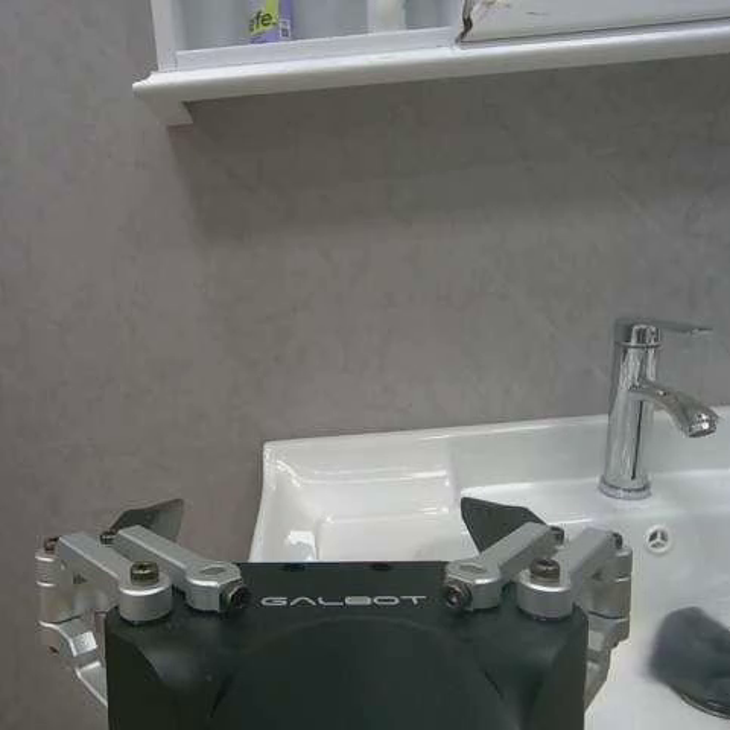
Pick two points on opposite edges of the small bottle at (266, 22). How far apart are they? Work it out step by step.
Physical size ≈ 4.0 cm
Endpoints: (250, 22), (292, 22)
Apparent size = 292 - 250 = 42 px
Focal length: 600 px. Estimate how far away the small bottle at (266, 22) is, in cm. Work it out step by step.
Distance = focal length · physical size / apparent size = 600 · 4.0 / 42 = 57.1 cm
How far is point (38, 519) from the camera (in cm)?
73.9
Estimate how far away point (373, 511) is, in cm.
64.3
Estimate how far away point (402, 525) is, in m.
0.626
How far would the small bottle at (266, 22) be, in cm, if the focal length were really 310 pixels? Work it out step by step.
Distance = focal length · physical size / apparent size = 310 · 4.0 / 42 = 29.5 cm
